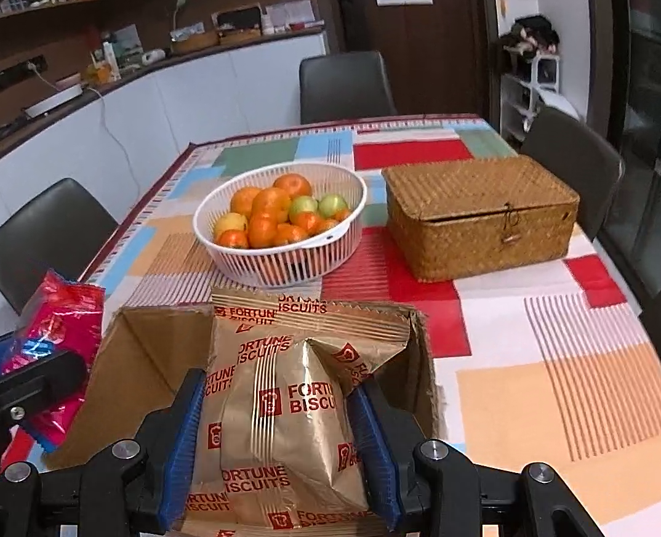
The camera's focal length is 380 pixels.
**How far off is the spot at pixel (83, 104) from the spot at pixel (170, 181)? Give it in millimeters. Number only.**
740

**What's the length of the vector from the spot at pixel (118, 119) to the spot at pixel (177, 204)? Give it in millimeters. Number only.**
996

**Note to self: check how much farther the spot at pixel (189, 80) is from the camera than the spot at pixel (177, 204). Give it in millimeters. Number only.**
932

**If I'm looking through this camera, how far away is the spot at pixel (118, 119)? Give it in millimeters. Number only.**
1379

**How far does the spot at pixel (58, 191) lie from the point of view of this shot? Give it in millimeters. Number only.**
777

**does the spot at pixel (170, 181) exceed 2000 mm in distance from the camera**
Nope.

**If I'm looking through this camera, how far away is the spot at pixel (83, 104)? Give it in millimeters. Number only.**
1144

